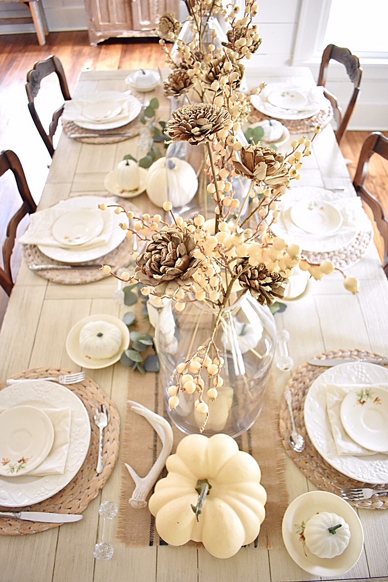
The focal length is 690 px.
The depth at the clear glass vase at (x=236, y=352) is 1.6 m.
The depth at the burlap table runner is 1.7 m.
The depth at the round rattan placemat at (x=84, y=273) is 2.1 m.
